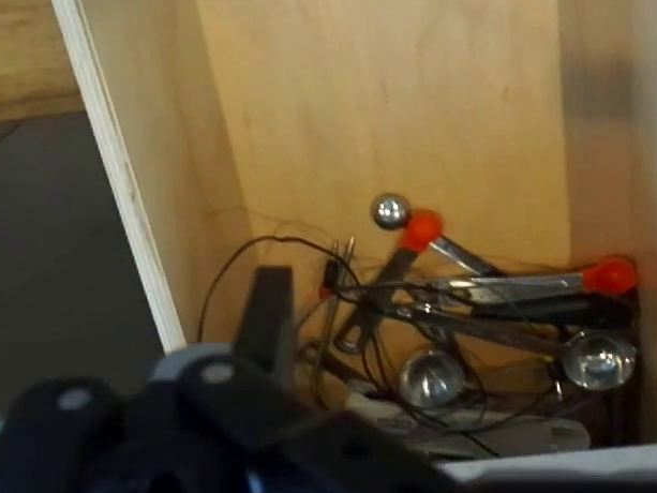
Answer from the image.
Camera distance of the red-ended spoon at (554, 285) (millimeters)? 447
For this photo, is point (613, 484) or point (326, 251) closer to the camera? point (613, 484)
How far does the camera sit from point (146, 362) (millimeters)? 531
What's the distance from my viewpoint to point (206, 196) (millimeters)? 457
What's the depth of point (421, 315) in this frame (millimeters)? 470
